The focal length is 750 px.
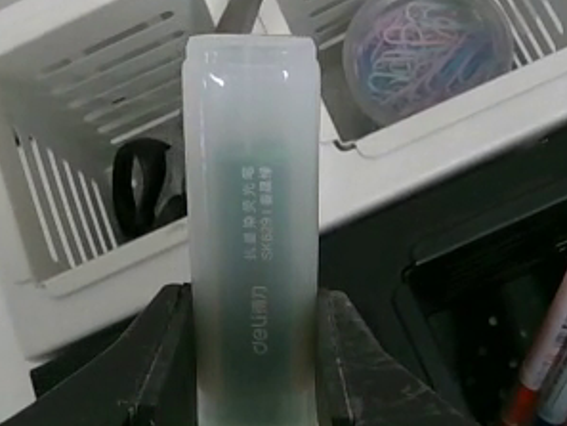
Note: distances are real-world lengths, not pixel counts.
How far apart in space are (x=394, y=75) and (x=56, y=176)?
12.5 centimetres

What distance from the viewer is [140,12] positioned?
23.6 centimetres

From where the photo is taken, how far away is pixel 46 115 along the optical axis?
10.31 inches

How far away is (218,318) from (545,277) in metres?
0.185

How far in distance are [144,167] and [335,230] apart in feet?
0.341

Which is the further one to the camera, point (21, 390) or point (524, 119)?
point (21, 390)

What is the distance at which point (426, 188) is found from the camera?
0.199 meters

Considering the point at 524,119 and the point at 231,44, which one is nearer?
the point at 231,44

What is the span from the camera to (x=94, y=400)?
0.088m

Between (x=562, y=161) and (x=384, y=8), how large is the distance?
0.106 metres

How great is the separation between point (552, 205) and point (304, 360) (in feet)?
0.284

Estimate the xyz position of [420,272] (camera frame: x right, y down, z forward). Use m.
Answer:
(0.036, 0.015, 0.194)

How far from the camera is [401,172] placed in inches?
7.75

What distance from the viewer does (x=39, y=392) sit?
0.198 metres

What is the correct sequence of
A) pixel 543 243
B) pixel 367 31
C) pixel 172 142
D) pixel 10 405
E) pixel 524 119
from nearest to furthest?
pixel 524 119 < pixel 543 243 < pixel 367 31 < pixel 172 142 < pixel 10 405

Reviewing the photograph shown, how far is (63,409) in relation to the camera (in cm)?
8.5

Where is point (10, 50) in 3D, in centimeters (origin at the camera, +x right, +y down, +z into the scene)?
(-8.3, -4.9, 22.9)

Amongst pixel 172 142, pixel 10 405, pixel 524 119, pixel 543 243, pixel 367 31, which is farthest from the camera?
pixel 10 405

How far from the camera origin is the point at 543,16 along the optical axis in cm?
22.7

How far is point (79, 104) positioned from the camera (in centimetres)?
27.0

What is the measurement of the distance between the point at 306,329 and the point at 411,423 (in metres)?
0.058

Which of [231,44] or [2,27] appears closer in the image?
[231,44]

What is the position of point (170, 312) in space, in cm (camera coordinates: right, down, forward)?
(-1.9, 1.7, 12.5)
